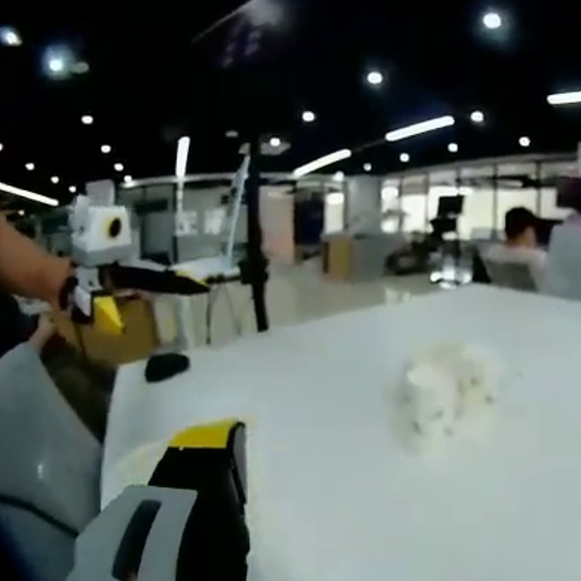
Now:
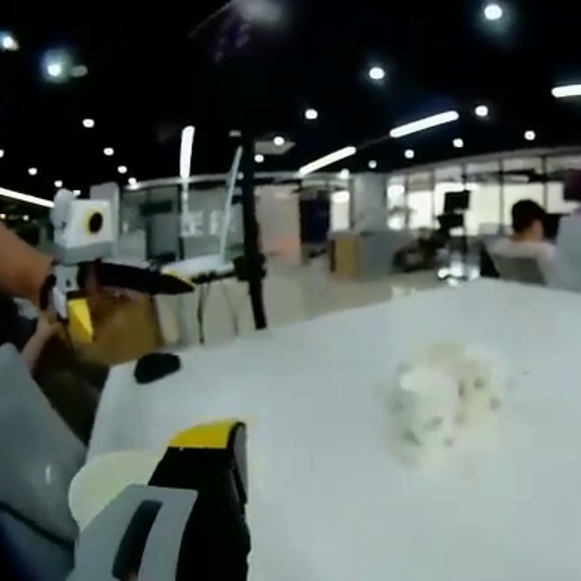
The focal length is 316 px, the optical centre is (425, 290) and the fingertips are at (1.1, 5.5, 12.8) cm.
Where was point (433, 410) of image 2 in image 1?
[434, 404]
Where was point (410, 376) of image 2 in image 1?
[414, 373]
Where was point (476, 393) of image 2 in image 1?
[472, 390]
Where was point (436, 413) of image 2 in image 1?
[436, 408]
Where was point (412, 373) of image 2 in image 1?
[415, 370]
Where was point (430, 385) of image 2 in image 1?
[430, 382]
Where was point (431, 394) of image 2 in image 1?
[432, 389]
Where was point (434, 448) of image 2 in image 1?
[433, 444]
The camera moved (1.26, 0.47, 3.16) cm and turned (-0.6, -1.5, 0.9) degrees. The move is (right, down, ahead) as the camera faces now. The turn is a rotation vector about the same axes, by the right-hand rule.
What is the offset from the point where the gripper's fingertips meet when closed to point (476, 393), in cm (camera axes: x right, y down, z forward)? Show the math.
Match in image 1: (472, 390)
Lens distortion: small
With the camera's turn undone = (472, 390) rotated by (0.6, 1.5, -0.9) degrees = (482, 386)
Shift in y = 386 - 393 = -7 px, too small to triangulate
Estimated depth ≈ 29.5 cm
Right of the camera ≈ 5.0 cm
Down from the camera ≈ 10.0 cm
Offset = (right, down, depth) - fingertips = (5.0, 10.0, 29.5) - (1.1, 5.5, 12.8) = (3.9, 4.5, 16.7) cm
If I closed now, would that point be between the fingertips? no
